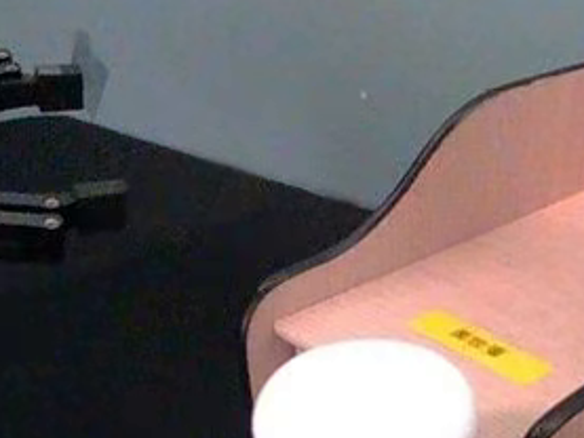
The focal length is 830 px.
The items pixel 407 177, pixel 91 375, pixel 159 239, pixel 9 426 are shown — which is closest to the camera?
pixel 407 177

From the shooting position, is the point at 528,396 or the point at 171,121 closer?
the point at 528,396

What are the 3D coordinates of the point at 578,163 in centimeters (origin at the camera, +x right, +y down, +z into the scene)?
(12.2, -2.4, 34.8)

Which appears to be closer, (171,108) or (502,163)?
(502,163)

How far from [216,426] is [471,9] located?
26.7 centimetres

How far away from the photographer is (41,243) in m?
0.298

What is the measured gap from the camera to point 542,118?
32.5cm

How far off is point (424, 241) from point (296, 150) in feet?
1.053

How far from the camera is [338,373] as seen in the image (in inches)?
5.11

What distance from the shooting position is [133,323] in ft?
1.483

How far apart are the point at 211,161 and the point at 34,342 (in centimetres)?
27.8

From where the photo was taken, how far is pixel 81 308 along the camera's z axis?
0.472 m

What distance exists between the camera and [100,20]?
2.449ft

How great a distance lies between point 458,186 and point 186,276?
233 mm

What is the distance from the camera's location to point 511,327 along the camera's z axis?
0.256 metres

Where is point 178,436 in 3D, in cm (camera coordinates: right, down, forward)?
(-4.9, 9.4, 35.6)

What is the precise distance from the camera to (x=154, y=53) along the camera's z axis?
70.6cm

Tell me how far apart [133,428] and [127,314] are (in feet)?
0.343

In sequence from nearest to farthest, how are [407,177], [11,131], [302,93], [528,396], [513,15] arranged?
[528,396], [407,177], [513,15], [302,93], [11,131]

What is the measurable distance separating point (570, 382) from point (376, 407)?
0.125 m

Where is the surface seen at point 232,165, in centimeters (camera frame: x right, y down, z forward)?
(-4.5, -4.1, 67.7)

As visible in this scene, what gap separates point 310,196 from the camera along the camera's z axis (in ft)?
1.982

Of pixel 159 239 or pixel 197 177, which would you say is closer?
pixel 159 239
